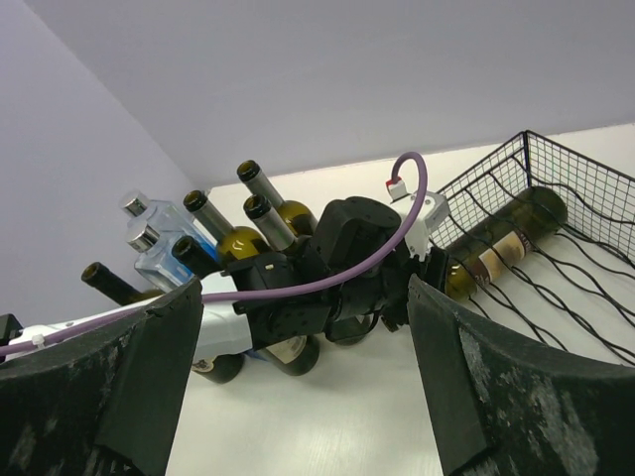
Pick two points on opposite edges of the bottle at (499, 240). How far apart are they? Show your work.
Physical size: about 7.2 cm
Endpoints: (484, 219), (516, 263)
Size in the image = sqrt((516 - 484)^2 + (263 - 219)^2) = 54 px
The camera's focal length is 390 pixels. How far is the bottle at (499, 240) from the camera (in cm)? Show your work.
Distance from the camera = focal length * physical size / size in the image = 390 * 7.2 / 54 = 52.0 cm
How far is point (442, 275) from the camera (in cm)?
42.9
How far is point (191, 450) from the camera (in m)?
0.599
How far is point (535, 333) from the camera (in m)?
0.491
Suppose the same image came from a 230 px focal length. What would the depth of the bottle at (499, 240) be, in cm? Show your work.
Distance from the camera = focal length * physical size / size in the image = 230 * 7.2 / 54 = 30.7 cm
